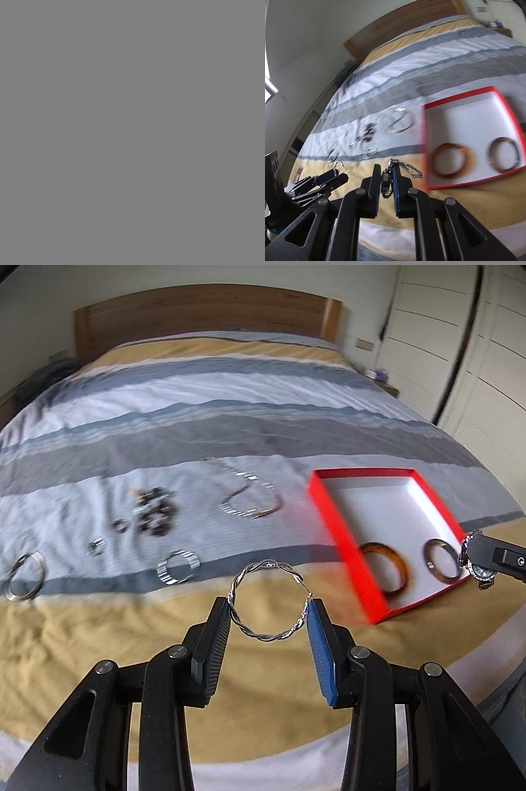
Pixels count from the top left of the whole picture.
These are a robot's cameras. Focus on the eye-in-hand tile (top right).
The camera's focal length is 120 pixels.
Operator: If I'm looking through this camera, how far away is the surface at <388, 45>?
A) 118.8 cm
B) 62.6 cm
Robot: A
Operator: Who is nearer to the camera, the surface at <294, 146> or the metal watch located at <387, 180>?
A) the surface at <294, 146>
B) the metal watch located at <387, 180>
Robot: B
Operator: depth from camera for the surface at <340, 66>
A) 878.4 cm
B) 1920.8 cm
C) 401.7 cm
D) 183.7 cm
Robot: D
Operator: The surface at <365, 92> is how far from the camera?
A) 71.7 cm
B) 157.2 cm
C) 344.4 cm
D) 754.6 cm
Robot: A
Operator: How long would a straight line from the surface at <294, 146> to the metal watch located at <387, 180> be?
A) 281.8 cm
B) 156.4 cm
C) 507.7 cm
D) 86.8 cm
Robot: B
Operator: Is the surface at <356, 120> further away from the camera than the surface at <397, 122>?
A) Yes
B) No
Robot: A
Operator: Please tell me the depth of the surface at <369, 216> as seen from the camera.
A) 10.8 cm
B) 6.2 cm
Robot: B
